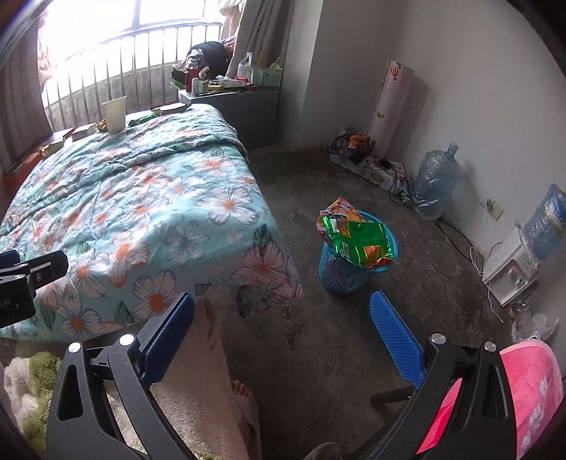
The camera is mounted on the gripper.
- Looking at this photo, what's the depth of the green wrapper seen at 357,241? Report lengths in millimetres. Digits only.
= 616
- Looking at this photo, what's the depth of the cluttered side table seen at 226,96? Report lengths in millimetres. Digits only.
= 1009
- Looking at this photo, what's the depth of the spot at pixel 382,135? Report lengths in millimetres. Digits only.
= 1239
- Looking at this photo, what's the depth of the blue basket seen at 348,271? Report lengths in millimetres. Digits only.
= 609
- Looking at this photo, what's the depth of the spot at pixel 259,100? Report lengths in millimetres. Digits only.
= 1147
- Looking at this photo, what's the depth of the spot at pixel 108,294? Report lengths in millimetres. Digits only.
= 172
